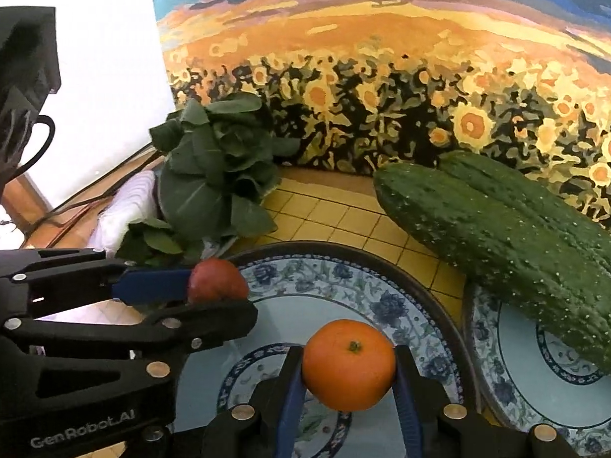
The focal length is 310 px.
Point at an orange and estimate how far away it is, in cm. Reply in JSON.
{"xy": [349, 364], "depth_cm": 9.8}
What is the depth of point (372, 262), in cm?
15.8
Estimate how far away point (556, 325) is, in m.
0.110
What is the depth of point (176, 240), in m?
0.158
